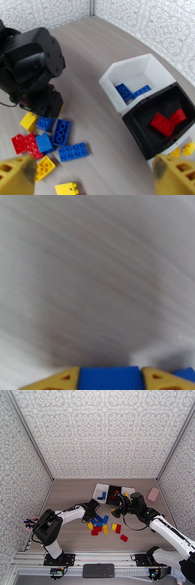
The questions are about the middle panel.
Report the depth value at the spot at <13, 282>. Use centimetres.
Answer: 8.2 cm.
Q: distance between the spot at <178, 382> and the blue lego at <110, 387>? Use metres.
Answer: 0.030 m.
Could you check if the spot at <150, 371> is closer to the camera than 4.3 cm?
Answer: No.
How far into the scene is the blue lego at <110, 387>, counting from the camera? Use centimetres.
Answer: 7.4 cm.
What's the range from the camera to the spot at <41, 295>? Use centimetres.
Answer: 8.6 cm.
